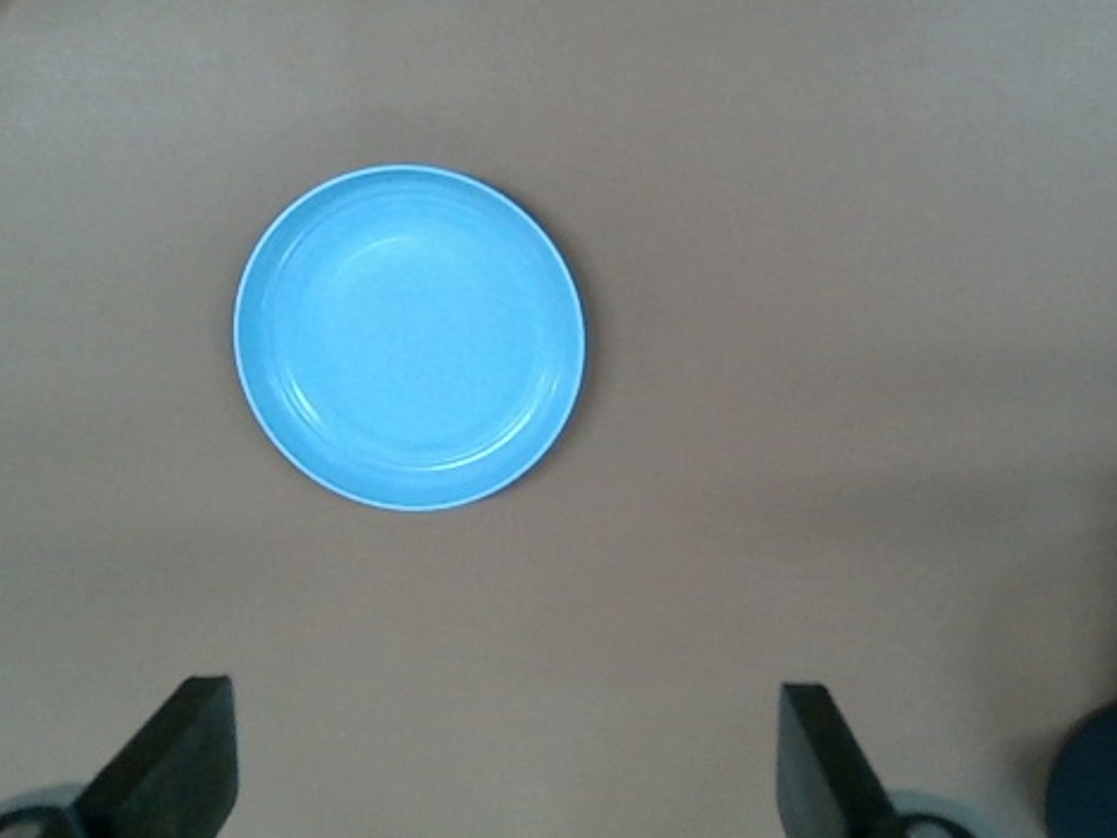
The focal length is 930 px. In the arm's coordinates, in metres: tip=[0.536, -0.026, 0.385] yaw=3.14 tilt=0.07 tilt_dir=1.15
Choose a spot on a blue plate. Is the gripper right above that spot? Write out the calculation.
Blue plate: at (409, 311)
Going straight down, the gripper lands at: (570, 355)
Gap right in the picture ~ -0.094 m
Gap up in the picture ~ 0.026 m
Picture right, in the arm's axes = (cos(yaw), sin(yaw)) = (cos(3.14), sin(3.14)) = (-1.000, 0.002)
Picture up, in the arm's axes = (-sin(yaw), cos(yaw)) = (-0.002, -1.000)
Move = gap right * picture right + gap up * picture up = -0.094 * (-1.000, 0.002) + 0.026 * (-0.002, -1.000) = (0.094, -0.026) m
Target = tip + move = (0.536, -0.026) + (0.094, -0.026) = (0.630, -0.052) m
Distance to move = sqrt(0.094**2 + (-0.026)**2) = 0.098 m
Lined up (within 0.02 m)? 0.098 >= 0.02, so no
